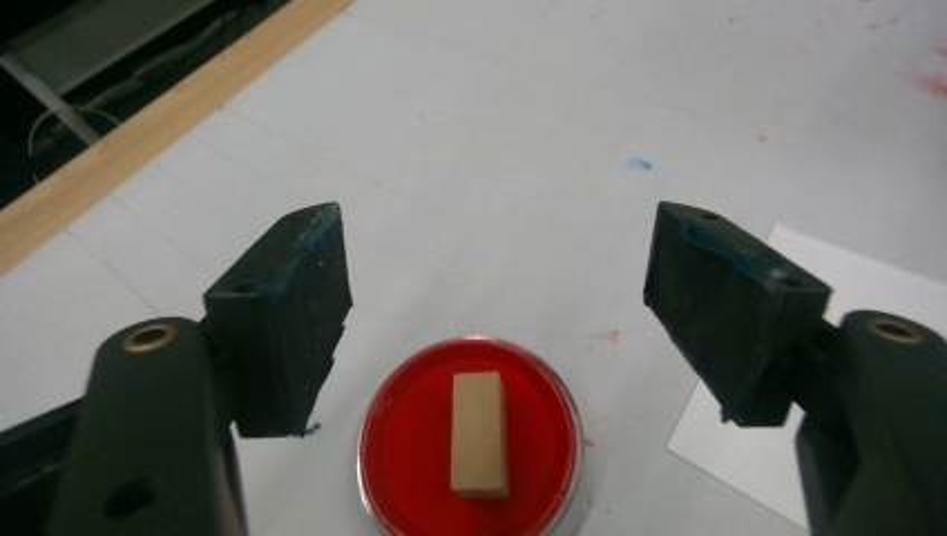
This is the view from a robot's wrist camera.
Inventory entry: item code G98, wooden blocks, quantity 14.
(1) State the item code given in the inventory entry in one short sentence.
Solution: The item code is G98.
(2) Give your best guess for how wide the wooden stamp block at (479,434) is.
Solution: 1.6 centimetres, roughly.
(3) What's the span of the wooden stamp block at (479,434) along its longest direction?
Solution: Approximately 3.6 centimetres.
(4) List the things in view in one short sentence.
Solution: A small wooden block in a round dish, a sheet of paper, a wooden strip and two dark gripper fingers are in view on a marked surface.
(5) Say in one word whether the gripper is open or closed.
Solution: Open
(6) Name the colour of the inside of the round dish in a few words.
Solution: Bright red
